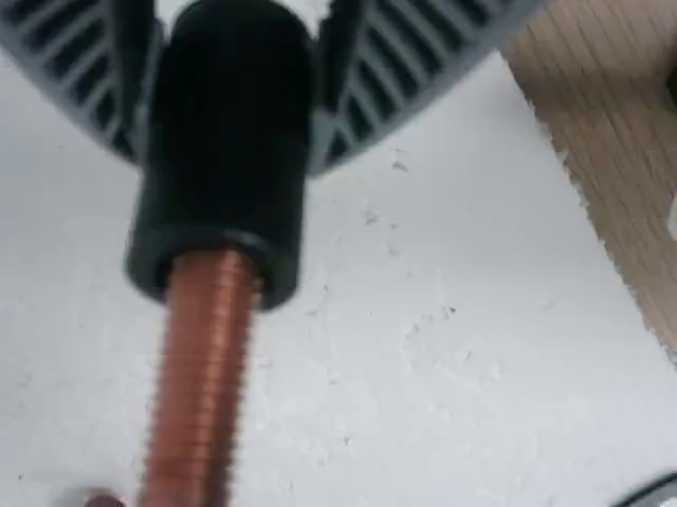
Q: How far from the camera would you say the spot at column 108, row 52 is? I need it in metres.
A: roughly 0.056m
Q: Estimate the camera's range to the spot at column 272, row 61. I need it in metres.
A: roughly 0.064m
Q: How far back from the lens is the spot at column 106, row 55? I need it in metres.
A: roughly 0.057m
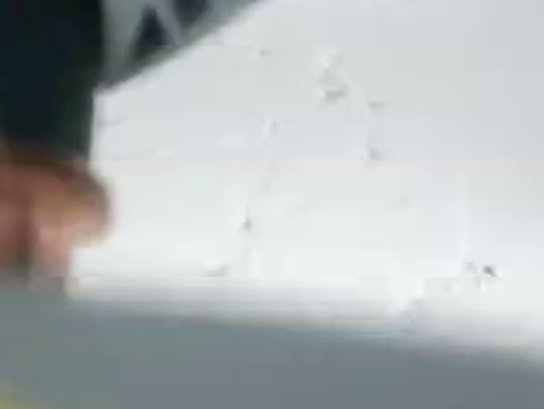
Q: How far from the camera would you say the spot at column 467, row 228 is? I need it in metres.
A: roughly 0.283m
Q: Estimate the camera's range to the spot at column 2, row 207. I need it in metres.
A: roughly 0.101m
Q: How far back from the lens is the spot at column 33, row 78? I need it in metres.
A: roughly 0.104m
